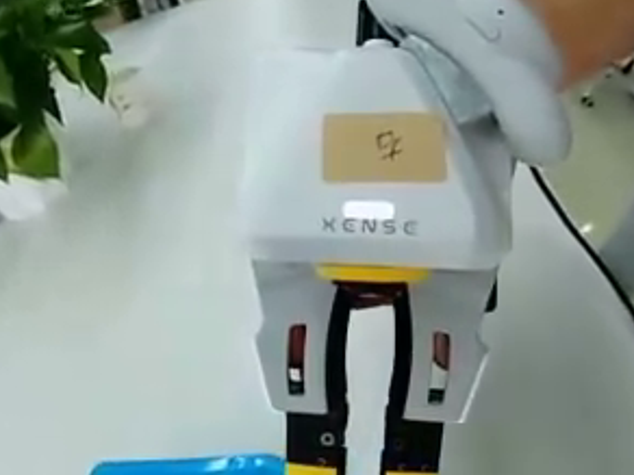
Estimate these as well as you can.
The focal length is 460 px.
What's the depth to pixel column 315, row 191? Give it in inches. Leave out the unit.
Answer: 3.7
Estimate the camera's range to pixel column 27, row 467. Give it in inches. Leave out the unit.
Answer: 10.9
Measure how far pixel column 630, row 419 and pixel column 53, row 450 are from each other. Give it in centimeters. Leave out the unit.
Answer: 41.6
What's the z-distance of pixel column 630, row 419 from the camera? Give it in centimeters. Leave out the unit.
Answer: 22.5
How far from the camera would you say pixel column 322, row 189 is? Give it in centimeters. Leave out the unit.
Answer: 9.3
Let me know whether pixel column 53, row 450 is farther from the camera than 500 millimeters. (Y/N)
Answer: N
